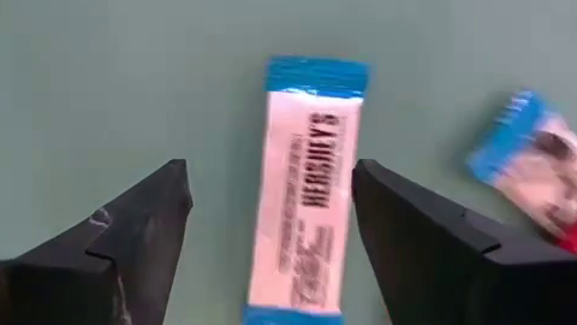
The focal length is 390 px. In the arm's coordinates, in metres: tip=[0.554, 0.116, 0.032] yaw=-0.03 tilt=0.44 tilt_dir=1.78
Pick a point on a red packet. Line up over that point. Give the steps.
Red packet: pixel (548, 176)
Spot straight below the gripper: (279, 176)
Error right in the picture ≈ 0.089 m
Error up in the picture ≈ 0.001 m
Picture right, in the arm's axes = (cos(yaw), sin(yaw)) = (cos(-0.03), sin(-0.03)) = (1.000, -0.030)
Picture up, in the arm's axes = (-sin(yaw), cos(yaw)) = (0.030, 1.000)
Move = error right × picture right + error up × picture up = 0.089 × (1.000, -0.030) + 0.001 × (0.030, 1.000) = (0.089, -0.002) m
Goal = tip + move = (0.554, 0.116) + (0.089, -0.002) = (0.643, 0.114) m
Distance to move = √(0.089² + (-0.002)²) = 0.089 m
Lined up before moving (within 0.02 m)? 0.089 ≥ 0.02, so no
